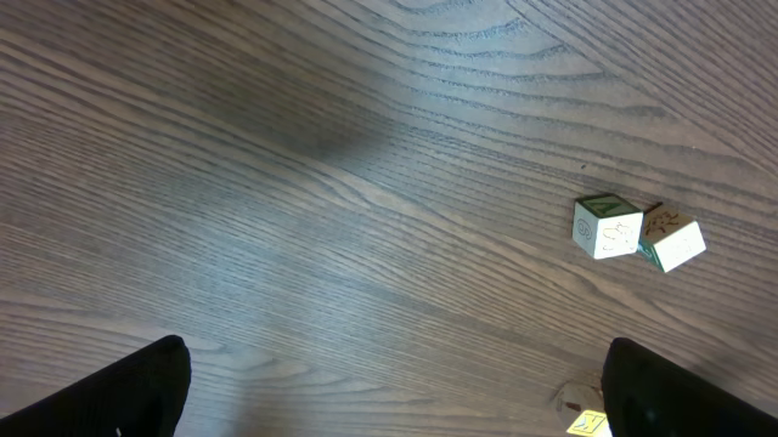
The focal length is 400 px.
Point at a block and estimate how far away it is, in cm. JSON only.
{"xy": [605, 219], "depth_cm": 24.5}
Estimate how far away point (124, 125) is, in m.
0.22
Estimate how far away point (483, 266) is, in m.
0.29
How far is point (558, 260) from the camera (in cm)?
29.3
